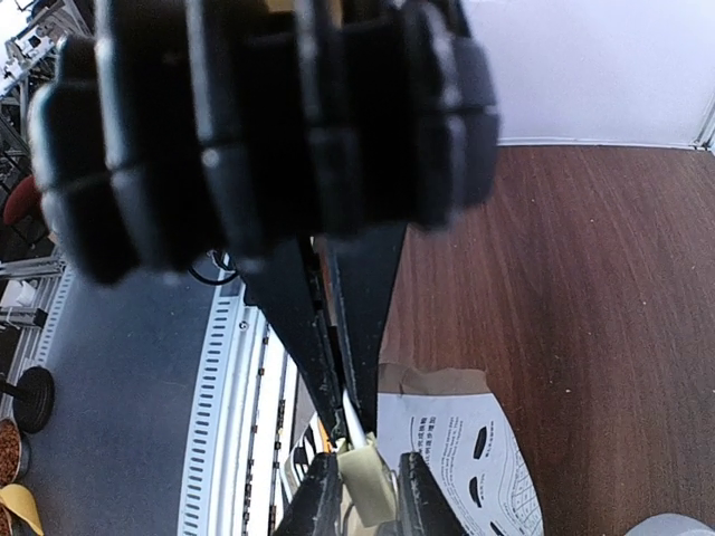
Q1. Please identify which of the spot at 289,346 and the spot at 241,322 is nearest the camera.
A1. The spot at 289,346

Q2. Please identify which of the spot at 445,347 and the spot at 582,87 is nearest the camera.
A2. The spot at 445,347

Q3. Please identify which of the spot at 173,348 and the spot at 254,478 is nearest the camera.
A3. The spot at 254,478

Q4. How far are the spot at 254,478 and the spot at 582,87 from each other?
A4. About 0.697m

